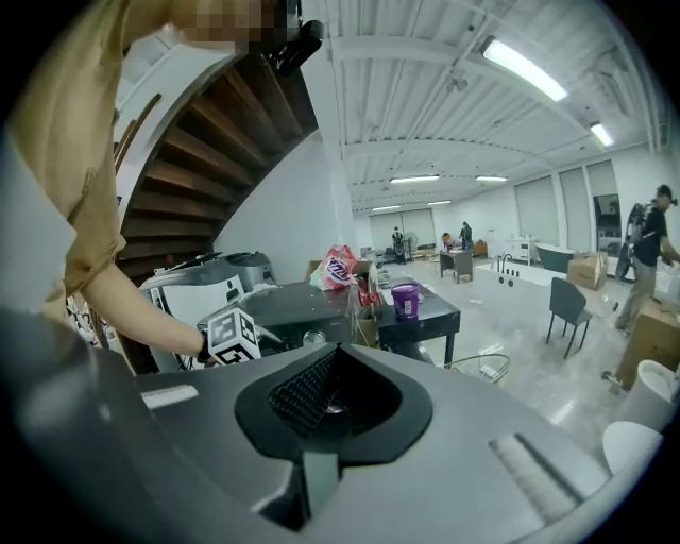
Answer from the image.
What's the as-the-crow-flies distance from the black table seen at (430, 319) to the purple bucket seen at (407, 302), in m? Approx. 0.169 metres.
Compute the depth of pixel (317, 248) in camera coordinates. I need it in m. Approx. 1.825 metres.
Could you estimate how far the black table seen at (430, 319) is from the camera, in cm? Approx. 81.2 centimetres.
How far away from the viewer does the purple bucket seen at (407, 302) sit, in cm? Approx. 85.3 centimetres.
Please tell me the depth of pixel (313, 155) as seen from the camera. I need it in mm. Approx. 1660 millimetres.
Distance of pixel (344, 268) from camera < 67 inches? Yep.
